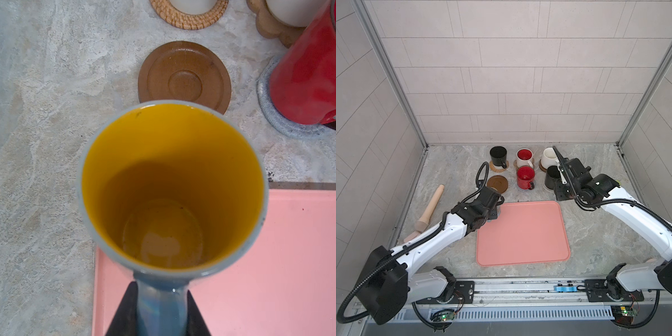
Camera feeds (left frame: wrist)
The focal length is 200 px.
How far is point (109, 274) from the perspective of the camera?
7.28 inches

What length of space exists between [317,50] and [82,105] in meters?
0.232

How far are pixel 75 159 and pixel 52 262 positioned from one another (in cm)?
10.1

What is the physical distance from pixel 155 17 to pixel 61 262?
297mm

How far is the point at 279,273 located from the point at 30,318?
25.1 centimetres

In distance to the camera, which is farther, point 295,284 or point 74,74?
point 74,74

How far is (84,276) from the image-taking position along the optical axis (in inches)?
7.23

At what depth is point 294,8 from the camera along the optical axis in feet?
0.848

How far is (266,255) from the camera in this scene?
0.691 ft

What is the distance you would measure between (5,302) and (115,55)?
275 millimetres

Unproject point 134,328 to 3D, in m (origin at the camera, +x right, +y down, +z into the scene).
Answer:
(-0.011, 0.048, 0.060)

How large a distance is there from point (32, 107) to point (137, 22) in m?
0.164

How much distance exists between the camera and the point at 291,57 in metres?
0.216

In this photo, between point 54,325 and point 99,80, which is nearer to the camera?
point 54,325

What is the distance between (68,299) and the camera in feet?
0.580

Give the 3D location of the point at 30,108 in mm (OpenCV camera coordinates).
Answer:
(-157, -63, 215)

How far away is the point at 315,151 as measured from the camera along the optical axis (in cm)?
25.1

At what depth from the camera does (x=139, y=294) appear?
2.64 inches

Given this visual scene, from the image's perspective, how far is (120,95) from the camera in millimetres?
234

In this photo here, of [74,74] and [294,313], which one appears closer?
[294,313]

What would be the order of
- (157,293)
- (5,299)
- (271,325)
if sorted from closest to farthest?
(157,293) → (5,299) → (271,325)

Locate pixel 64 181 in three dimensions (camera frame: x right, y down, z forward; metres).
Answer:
(-0.112, 0.014, 0.202)

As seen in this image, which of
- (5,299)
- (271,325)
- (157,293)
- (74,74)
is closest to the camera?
(157,293)
